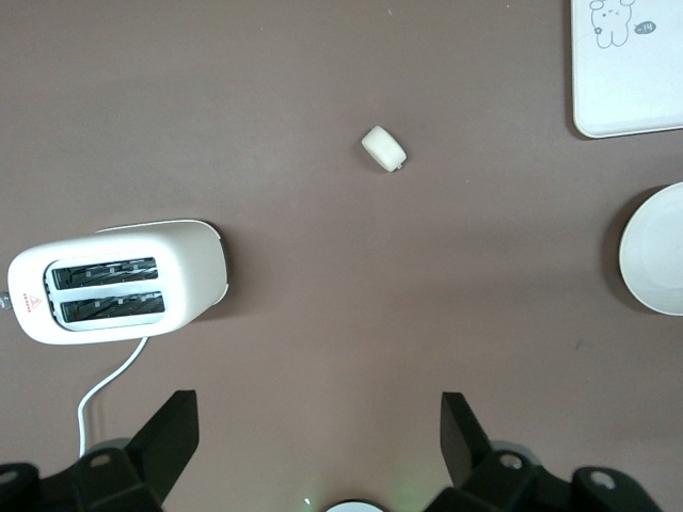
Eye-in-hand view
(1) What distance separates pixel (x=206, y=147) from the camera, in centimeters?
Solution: 61.5 cm.
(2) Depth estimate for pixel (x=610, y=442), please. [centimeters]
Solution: 67.8 cm.
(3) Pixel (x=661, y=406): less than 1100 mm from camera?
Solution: Yes.
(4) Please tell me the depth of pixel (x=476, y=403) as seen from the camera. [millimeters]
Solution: 672 mm.
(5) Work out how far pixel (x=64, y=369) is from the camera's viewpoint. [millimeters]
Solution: 681 mm.
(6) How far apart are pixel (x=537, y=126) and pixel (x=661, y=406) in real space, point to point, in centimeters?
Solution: 49.6 cm.
